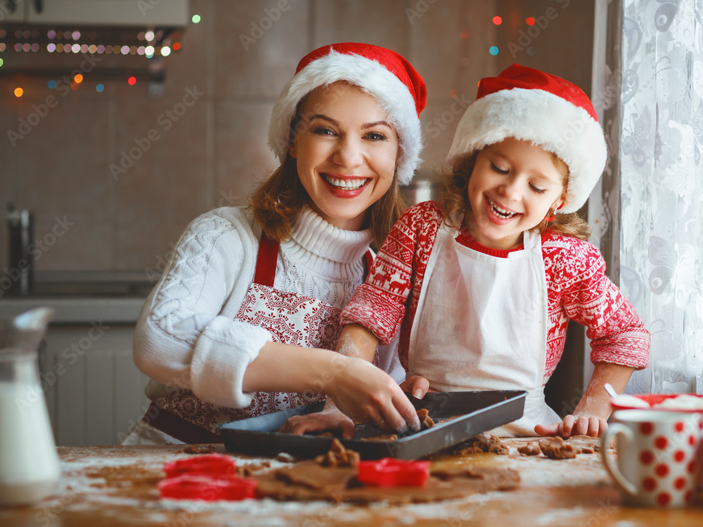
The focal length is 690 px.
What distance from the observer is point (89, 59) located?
2.68m

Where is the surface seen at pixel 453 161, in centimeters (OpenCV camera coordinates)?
(19, -19, 130)

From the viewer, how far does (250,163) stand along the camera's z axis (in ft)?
9.23

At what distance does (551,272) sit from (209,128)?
6.27ft

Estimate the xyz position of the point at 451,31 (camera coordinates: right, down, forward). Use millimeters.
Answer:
(412, -958, 2838)

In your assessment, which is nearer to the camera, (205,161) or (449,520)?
(449,520)

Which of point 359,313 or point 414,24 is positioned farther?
point 414,24

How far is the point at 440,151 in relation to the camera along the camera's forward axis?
285 cm

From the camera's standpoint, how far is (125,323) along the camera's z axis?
2133 millimetres

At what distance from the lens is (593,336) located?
48.8 inches

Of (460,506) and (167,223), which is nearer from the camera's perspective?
(460,506)

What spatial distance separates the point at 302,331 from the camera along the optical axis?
4.26 feet

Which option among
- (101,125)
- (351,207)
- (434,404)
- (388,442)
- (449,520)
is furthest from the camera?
(101,125)

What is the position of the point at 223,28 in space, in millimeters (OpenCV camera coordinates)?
(-511, -941, 2771)

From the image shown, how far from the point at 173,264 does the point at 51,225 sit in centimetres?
172

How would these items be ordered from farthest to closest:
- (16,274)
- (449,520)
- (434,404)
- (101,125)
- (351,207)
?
1. (101,125)
2. (16,274)
3. (351,207)
4. (434,404)
5. (449,520)

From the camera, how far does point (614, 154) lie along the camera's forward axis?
152cm

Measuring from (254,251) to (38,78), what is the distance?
182 cm

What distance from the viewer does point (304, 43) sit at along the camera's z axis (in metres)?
2.80

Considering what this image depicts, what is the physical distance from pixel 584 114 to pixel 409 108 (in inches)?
13.6

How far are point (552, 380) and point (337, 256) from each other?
0.94 m

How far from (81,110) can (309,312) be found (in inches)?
72.4

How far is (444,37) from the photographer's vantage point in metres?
2.84
